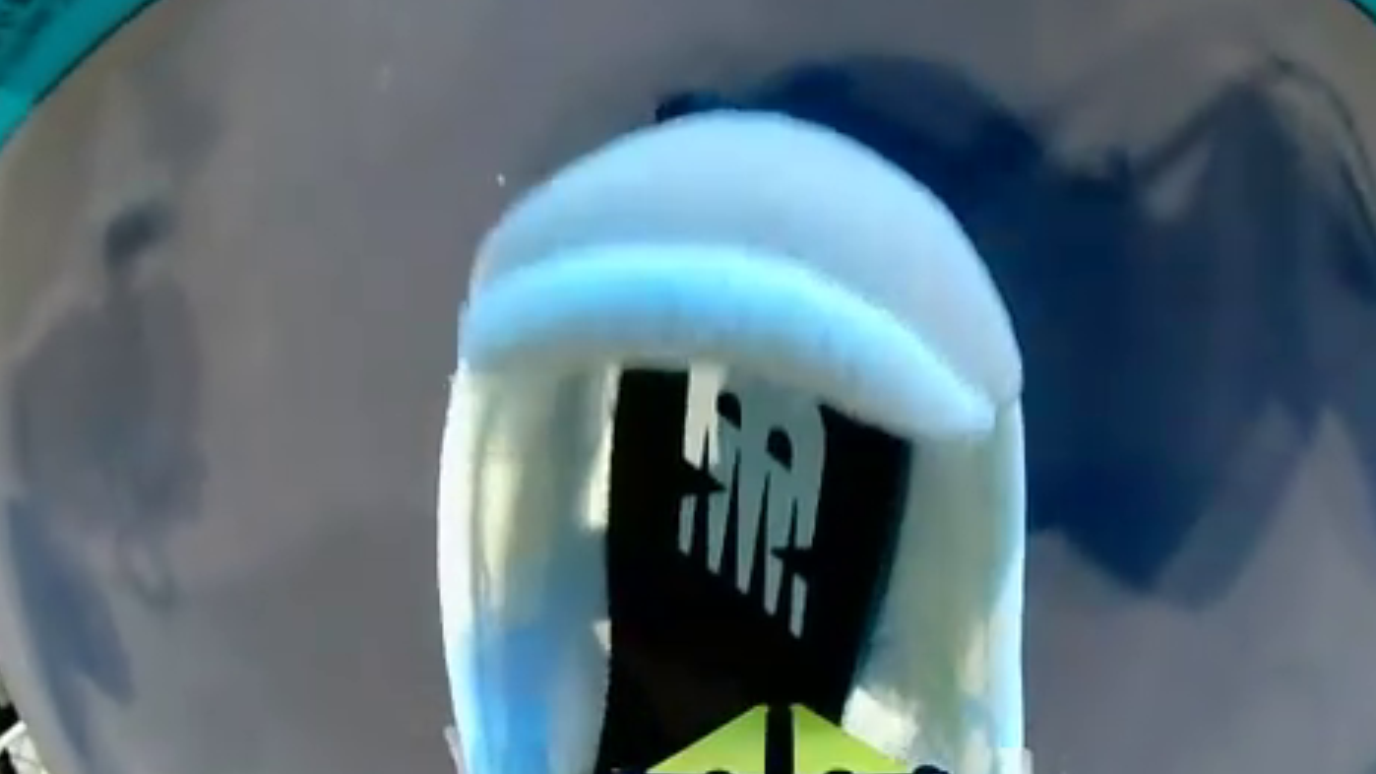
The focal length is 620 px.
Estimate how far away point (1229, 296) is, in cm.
15.4
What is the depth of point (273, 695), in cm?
18.3
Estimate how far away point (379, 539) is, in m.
0.165
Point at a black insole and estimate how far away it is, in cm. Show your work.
Position in the image: (724, 627)
Edge pixels: (611, 572), (882, 587)
Size in pixels = √((882 - 611)² + (587 - 572)²) = 271 px
Actual size ≈ 5.5 cm
Depth = focal length · actual size / size in pixels = 620 · 5.5 / 271 = 12.6 cm
